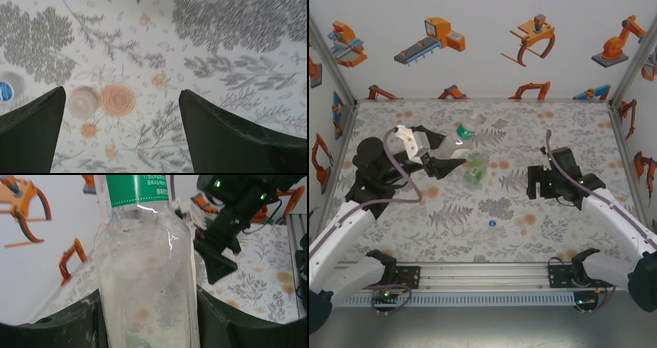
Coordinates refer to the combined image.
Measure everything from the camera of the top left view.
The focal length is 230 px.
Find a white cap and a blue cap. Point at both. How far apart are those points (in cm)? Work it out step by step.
White cap: pixel (82, 101), depth ≈ 26.1 cm
Blue cap: pixel (3, 90), depth ≈ 27.0 cm
Offset across the image ≈ 9.6 cm
Depth offset = 27.0 - 26.1 = 0.9 cm
Straight-line distance = √(offset across the image² + depth offset²) = √(9.6² + 0.9²) = 9.6 cm
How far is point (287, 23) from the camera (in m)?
0.211
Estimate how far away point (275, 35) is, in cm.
21.6
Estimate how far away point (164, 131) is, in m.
0.260
